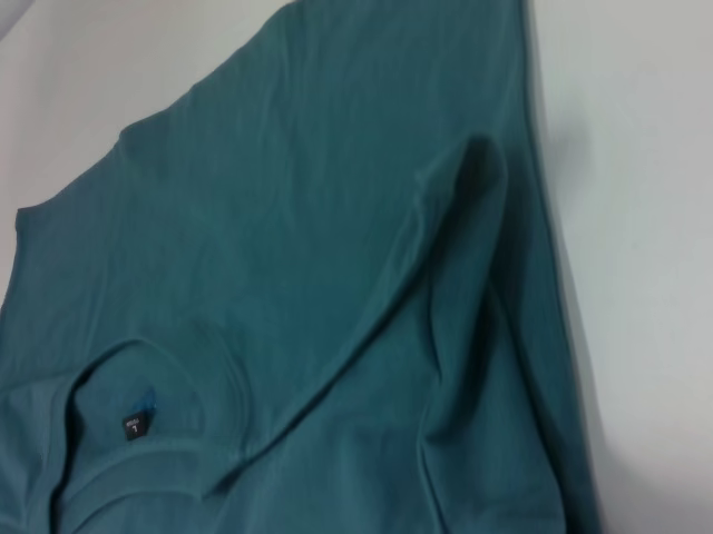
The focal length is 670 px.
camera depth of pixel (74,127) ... 692 millimetres
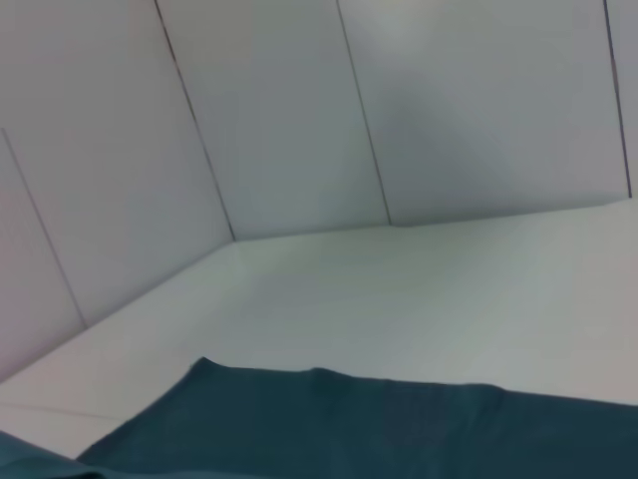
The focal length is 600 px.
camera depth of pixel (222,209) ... 1328 millimetres
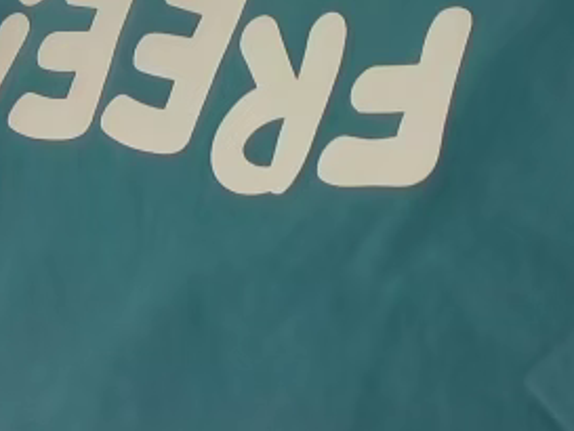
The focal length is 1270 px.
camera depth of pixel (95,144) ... 362 millimetres
